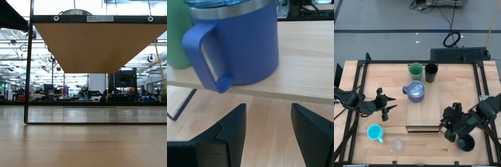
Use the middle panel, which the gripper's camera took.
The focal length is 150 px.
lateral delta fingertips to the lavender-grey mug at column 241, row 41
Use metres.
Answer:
Just about 0.026m left.
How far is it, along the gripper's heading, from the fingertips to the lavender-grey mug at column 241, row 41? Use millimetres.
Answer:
About 65mm, forward only.
